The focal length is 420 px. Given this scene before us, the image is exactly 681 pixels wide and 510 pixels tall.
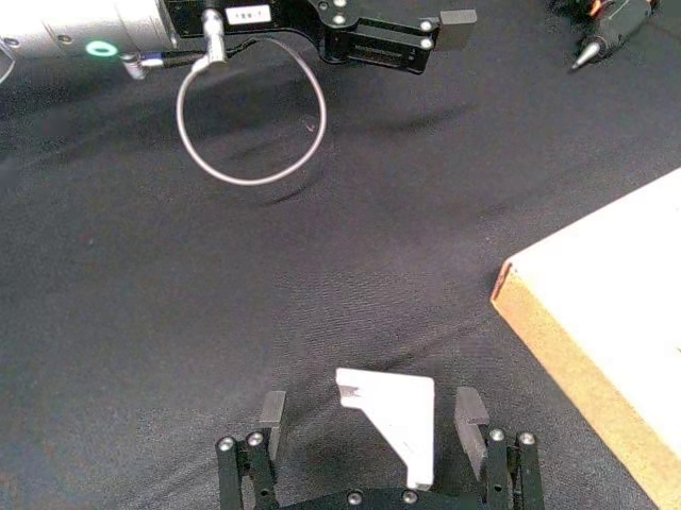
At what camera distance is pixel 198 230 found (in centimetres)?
26.3

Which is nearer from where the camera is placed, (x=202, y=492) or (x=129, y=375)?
(x=202, y=492)

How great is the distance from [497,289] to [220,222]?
0.552ft

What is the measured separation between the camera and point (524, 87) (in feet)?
1.041

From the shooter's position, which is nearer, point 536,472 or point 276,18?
point 536,472

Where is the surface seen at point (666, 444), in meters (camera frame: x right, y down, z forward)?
(0.116, 0.067, 0.148)

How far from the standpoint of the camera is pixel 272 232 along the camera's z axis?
25.8 centimetres

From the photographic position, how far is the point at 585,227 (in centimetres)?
19.7

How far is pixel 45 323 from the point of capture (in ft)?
0.764

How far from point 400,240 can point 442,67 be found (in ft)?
0.578

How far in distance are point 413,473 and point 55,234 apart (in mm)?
257

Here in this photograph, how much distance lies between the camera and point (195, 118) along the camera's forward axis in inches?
12.67

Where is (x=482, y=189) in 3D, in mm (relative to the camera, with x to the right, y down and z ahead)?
(91, -42, 265)

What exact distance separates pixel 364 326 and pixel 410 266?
0.148ft

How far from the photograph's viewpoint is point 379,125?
304mm

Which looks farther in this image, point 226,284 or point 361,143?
point 361,143

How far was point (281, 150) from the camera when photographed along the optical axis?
0.971ft
